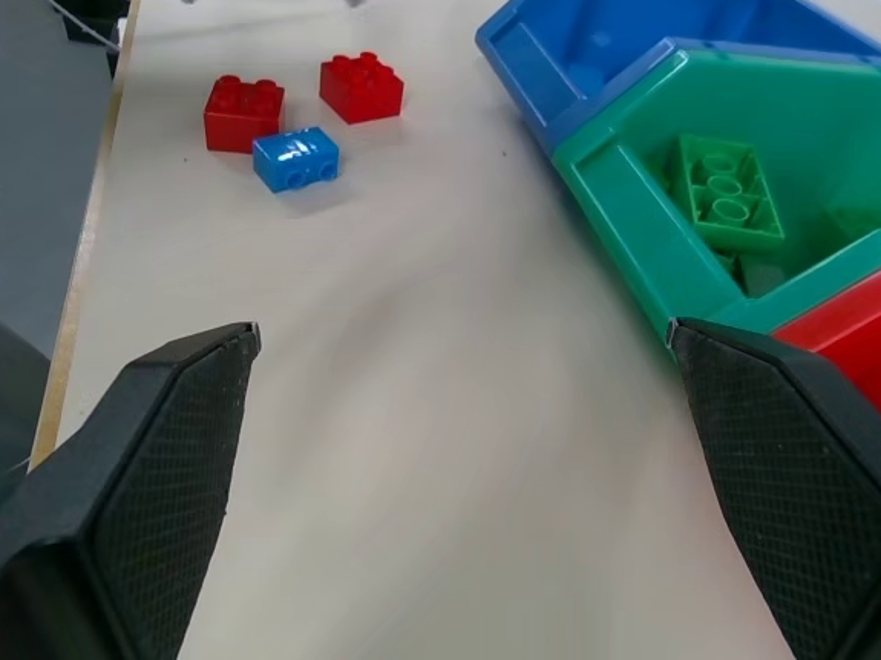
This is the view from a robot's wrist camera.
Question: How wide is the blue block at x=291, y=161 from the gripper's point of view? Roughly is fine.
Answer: About 1 inch.

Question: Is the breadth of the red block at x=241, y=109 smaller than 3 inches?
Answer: Yes.

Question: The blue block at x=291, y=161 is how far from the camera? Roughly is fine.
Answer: About 10 inches.

